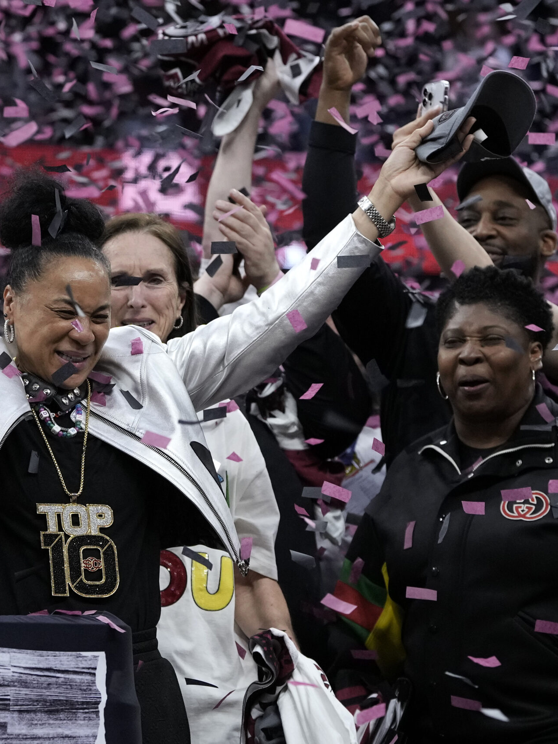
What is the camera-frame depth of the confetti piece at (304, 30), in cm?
986.7
